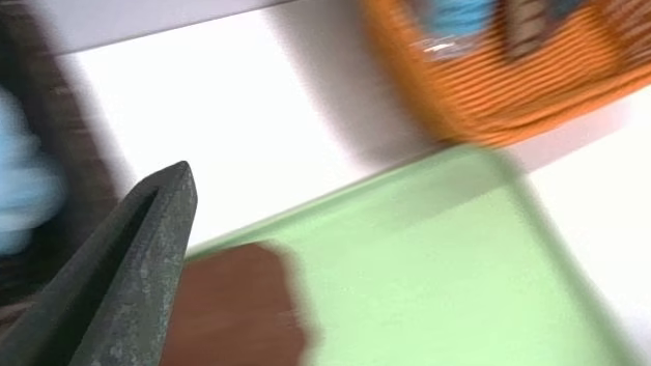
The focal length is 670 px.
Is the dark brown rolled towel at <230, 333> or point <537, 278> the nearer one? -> the dark brown rolled towel at <230, 333>
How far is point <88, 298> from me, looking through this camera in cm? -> 9.0 centimeters
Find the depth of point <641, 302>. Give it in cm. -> 50.1 centimeters
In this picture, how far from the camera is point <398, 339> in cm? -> 44.0 centimeters
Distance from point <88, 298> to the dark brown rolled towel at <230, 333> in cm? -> 28.0 centimeters
